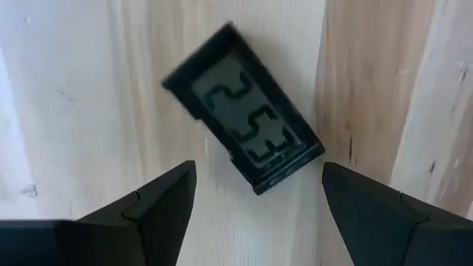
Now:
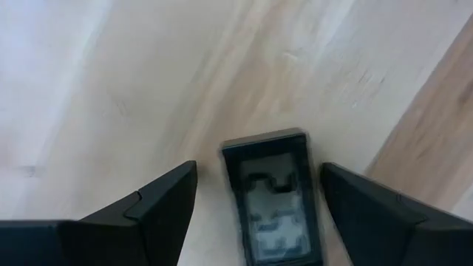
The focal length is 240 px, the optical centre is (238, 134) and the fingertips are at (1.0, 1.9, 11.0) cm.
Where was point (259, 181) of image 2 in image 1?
[218, 95]
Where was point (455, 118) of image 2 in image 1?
out of view
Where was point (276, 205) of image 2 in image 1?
[246, 110]
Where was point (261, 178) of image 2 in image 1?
[219, 91]
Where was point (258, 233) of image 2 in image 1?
[242, 144]
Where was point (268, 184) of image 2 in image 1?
[227, 93]
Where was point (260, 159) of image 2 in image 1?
[207, 72]
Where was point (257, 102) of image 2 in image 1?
[182, 22]
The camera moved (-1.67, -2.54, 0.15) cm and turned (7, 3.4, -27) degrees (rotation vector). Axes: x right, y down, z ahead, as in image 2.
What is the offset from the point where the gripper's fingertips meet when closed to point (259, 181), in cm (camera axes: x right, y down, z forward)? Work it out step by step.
Same point in image 1: (218, 95)
Lens distortion: small
Without the rotation = (218, 95) rotated by (-7, -3.4, 27) degrees = (217, 115)
Shift in y = 115 - 181 = -66 px
Pixels from centre = 115 - 134 = -19 px
Depth = (focal length * move down - pixels from centre * move ahead) / shift = (240 * (-2.54) - (-19) * 0.15) / (-66) = (-609.6 - (-2.85)) / (-66) = -606.75 / (-66) = 9.2 cm
Right of the camera = (x - centre x) * depth / focal length = (259 - 238) * 9.2 / 240 = 0.8 cm
Down from the camera = (y - centre y) * depth / focal length = (181 - 134) * 9.2 / 240 = 1.8 cm
From the fingertips = (right, down, depth) - fingertips = (0.8, 1.8, 9.2) - (1.0, 1.9, 11.0) = (-0.2, -0.1, -1.8) cm
Between the fingers? yes
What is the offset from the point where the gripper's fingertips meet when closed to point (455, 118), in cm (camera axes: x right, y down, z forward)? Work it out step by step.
Same point in image 1: out of view, so can't triangulate
Estimated depth: about 9.7 cm
Right of the camera = (x - centre x) * depth / focal length = (455 - 238) * 9.7 / 240 = 8.8 cm
Down from the camera = (y - centre y) * depth / focal length = (118 - 134) * 9.7 / 240 = -0.6 cm
From the fingertips = (right, down, depth) - fingertips = (8.8, -0.6, 9.7) - (1.0, 1.9, 11.0) = (7.8, -2.5, -1.3) cm
Between the fingers? no
